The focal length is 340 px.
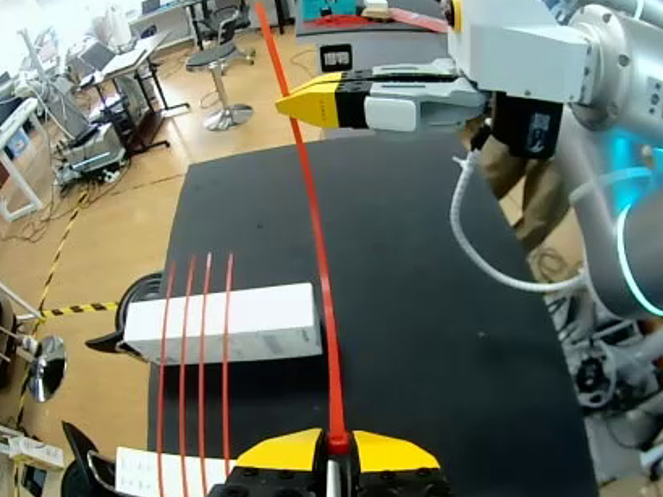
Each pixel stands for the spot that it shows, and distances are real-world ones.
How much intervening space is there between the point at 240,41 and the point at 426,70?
14.939 feet

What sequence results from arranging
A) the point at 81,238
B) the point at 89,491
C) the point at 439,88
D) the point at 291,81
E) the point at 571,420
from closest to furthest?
the point at 439,88
the point at 571,420
the point at 89,491
the point at 81,238
the point at 291,81

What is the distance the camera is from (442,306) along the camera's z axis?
52.9cm

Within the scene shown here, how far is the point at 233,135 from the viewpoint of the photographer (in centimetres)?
230.2

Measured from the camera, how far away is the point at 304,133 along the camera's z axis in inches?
87.19

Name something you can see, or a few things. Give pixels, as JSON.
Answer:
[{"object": "red tape", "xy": [320, 240]}]

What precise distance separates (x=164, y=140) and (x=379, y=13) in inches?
72.74

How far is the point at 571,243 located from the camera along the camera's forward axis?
1.576m

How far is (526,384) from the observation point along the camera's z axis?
435mm

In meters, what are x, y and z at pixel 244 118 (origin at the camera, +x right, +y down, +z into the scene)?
(-0.648, -0.983, 2.398)

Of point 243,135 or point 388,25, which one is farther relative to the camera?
point 243,135

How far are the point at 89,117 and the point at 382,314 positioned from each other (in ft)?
9.932

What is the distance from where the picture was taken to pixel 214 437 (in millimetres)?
421

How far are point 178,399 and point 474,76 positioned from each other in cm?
53.6

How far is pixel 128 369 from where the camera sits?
4.220 ft

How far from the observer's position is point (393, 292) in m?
0.552

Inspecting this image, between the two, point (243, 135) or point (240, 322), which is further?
point (243, 135)

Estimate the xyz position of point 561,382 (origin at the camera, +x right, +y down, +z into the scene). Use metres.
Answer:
(0.370, 0.206, 0.427)
